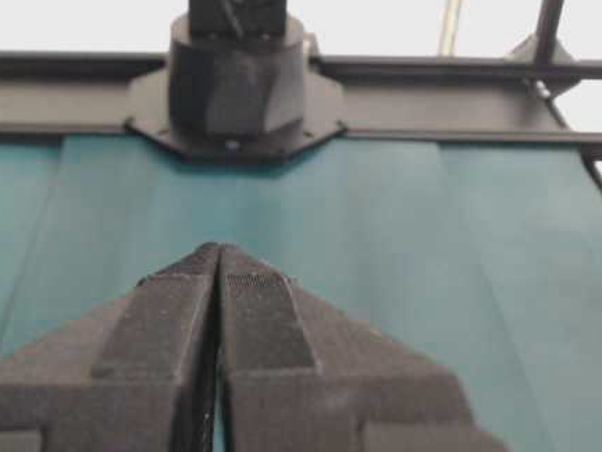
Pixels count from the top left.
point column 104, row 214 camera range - 58.7 cm
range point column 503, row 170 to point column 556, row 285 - 15.0 cm
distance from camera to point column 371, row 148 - 69.1 cm
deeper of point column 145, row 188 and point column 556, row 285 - point column 145, row 188
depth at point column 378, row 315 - 50.4 cm
